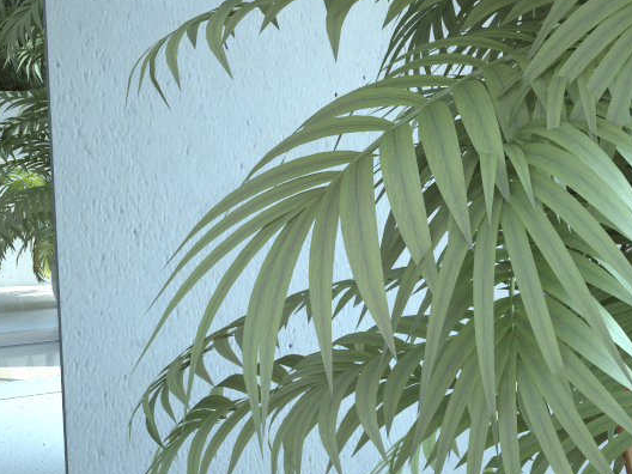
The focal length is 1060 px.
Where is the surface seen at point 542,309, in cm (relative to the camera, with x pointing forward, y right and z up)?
(48, 10, -3)

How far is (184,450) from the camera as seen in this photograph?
1.78 metres

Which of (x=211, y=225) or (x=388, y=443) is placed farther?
(x=388, y=443)

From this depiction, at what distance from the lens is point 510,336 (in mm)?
513

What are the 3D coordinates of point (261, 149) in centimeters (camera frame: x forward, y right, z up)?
(178, -9, 15)

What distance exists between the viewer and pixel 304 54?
5.90 feet

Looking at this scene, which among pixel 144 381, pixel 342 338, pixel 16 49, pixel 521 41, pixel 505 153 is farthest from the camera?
pixel 144 381

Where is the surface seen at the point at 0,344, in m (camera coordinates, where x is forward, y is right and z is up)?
(1.67, -0.49, -0.17)

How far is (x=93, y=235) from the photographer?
1691 millimetres

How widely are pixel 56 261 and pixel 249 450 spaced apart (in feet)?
1.50

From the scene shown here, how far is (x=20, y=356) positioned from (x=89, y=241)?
21 cm

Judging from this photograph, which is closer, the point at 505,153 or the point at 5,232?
the point at 505,153

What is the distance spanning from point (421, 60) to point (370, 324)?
1.30 metres

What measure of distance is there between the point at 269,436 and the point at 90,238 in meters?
0.46

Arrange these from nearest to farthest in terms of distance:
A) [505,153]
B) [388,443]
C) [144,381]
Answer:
[505,153]
[144,381]
[388,443]

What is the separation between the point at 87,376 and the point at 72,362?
3 cm

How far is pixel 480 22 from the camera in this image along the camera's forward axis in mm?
929

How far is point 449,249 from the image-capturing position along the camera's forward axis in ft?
1.63

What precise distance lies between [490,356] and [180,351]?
1.32 meters

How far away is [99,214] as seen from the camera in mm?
1691

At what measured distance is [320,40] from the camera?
181 cm

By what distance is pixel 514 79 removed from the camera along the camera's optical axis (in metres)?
0.58

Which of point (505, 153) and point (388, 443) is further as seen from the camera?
point (388, 443)
